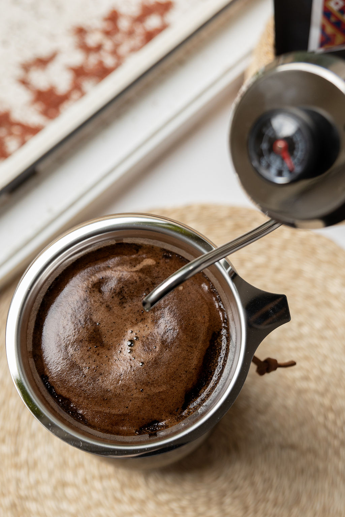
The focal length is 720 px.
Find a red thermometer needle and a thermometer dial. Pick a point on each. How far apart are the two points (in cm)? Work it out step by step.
Red thermometer needle: pixel (283, 153), depth ≈ 33.0 cm
Thermometer dial: pixel (282, 145), depth ≈ 32.7 cm
Gap across the image ≈ 0.3 cm
Depth gap = 33.0 - 32.7 = 0.3 cm
Straight-line distance = √(gap across the image² + depth gap²) = √(0.3² + 0.3²) = 0.4 cm
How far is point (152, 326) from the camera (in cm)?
38.6
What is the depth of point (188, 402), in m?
0.388
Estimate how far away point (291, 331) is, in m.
0.490
